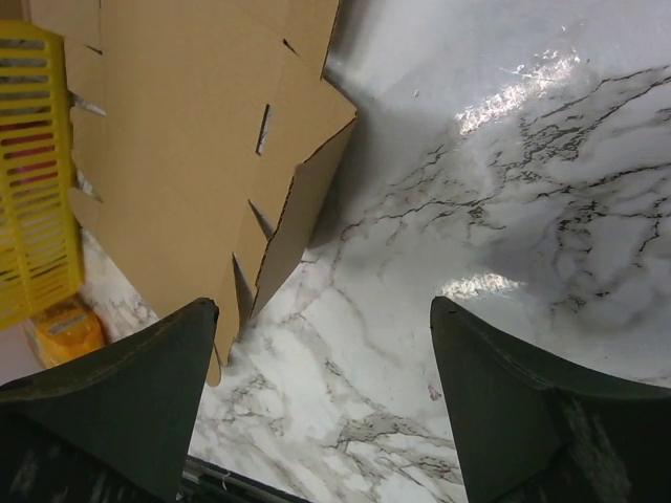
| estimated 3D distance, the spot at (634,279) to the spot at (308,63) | 14.8 centimetres. |
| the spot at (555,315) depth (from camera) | 14.7 centimetres. |
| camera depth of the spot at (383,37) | 15.3 centimetres. |
